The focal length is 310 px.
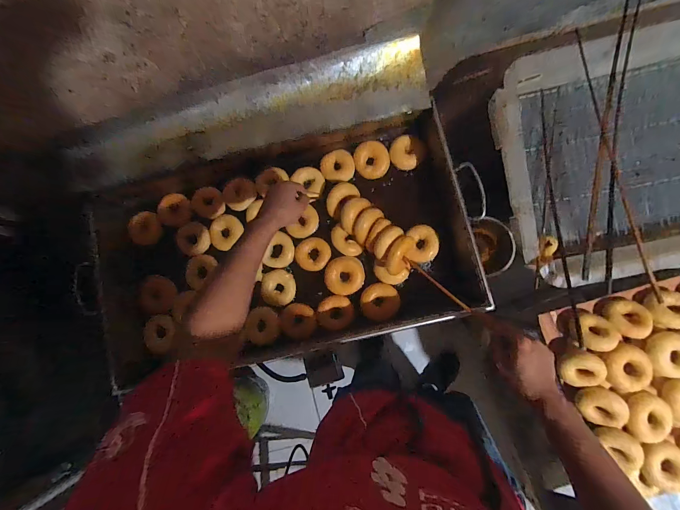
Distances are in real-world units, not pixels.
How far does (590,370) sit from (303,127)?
2.697 feet

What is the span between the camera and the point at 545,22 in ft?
2.229

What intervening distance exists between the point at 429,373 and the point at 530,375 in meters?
0.982

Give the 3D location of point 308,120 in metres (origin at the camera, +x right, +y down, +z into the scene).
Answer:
(-0.072, -0.312, 0.716)

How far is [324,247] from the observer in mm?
769

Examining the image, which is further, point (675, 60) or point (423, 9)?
point (675, 60)

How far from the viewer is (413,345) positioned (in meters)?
1.430

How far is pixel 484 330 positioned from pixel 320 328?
2.941 feet

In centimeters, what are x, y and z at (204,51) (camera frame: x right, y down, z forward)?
(-24.6, -37.0, 56.1)

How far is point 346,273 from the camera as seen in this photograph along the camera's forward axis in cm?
75.7

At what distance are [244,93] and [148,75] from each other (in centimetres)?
17.4

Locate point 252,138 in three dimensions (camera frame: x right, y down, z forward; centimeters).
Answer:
(-21.0, -28.1, 74.2)

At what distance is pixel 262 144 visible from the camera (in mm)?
753

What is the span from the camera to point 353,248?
0.757m

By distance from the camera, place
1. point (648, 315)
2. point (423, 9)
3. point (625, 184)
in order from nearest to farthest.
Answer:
point (423, 9)
point (648, 315)
point (625, 184)

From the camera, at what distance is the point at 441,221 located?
0.703 metres

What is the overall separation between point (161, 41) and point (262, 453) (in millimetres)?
1542

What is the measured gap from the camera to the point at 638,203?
72.9cm

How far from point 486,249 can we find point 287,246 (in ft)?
2.131

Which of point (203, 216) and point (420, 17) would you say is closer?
point (420, 17)

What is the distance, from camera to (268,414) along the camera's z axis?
1.375m

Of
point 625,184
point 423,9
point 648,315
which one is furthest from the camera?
point 625,184

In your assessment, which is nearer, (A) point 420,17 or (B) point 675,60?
(A) point 420,17
